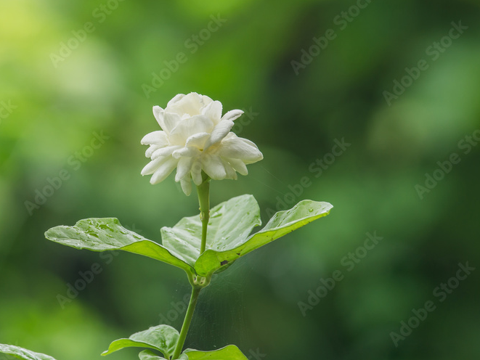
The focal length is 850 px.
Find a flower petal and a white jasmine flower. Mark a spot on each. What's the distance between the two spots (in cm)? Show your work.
Flower petal: pixel (240, 149), depth ≈ 30.1 cm
White jasmine flower: pixel (196, 143), depth ≈ 29.9 cm
Offset across the image ≈ 1.6 cm
Depth offset = 30.1 - 29.9 = 0.2 cm
Straight-line distance = √(offset across the image² + depth offset²) = √(1.6² + 0.2²) = 1.6 cm
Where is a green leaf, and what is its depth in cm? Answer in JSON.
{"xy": [115, 241], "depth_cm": 29.8}
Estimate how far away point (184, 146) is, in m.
0.303
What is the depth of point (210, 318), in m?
0.372
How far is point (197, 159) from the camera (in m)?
0.303
